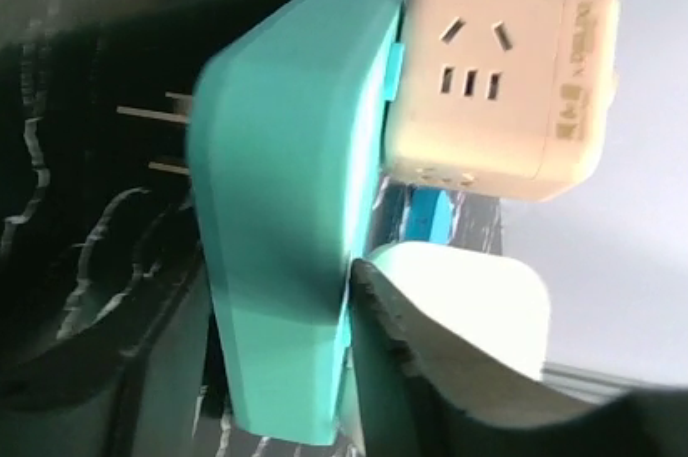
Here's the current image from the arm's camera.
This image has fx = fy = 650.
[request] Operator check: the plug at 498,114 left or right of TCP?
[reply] Right.
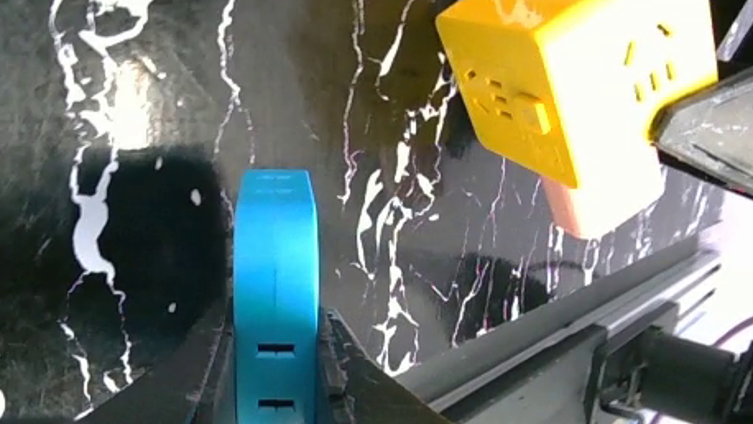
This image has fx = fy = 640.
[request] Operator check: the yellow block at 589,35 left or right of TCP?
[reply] Right.
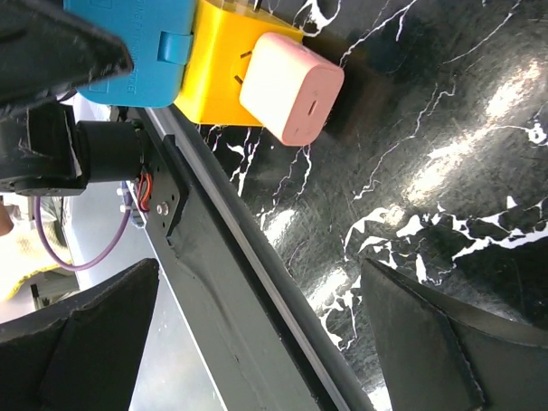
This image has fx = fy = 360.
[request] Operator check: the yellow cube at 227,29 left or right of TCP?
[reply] Left.
